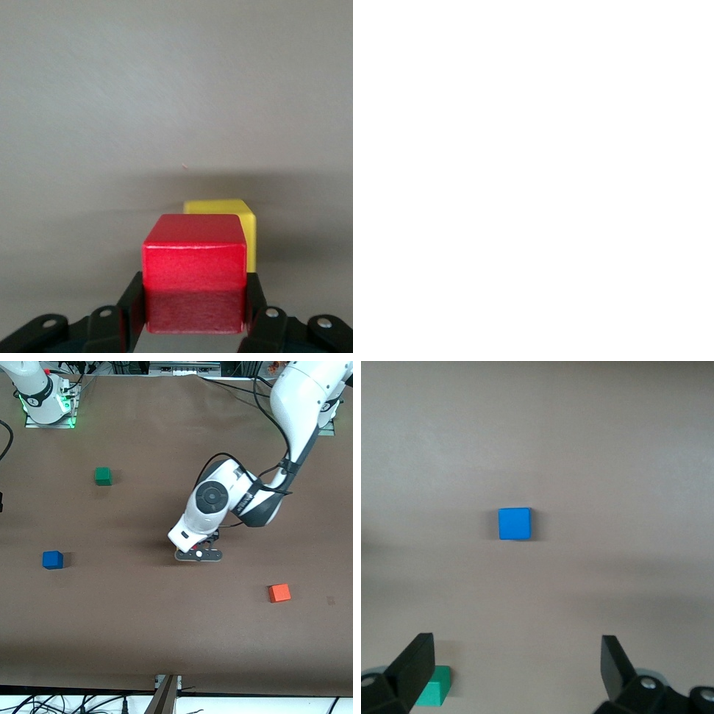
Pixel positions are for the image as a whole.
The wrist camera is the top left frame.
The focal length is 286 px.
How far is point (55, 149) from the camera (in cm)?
22.2
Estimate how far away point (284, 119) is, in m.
0.23
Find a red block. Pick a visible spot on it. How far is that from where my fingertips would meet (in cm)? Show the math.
Where the fingertips would meet: at (196, 287), depth: about 16.4 cm
Red block: at (194, 272), depth: about 13.7 cm
Ahead = object depth - fingertip depth = 13.7 - 16.4 = -2.7 cm
Right of the fingertips: about 0.1 cm
Down from the fingertips: about -1.8 cm
Total distance = sqrt(ahead^2 + right^2 + down^2) = sqrt((-2.7)^2 + 0.1^2 + (-1.8)^2) = 3.2 cm
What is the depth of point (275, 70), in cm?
22.6
